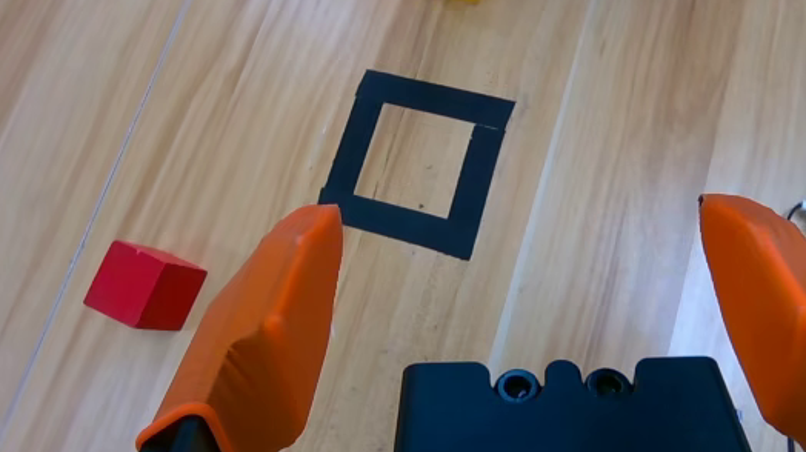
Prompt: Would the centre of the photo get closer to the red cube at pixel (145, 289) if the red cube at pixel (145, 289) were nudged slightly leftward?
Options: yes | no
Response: no

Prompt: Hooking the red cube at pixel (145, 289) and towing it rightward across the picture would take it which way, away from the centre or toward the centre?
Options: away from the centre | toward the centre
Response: toward the centre

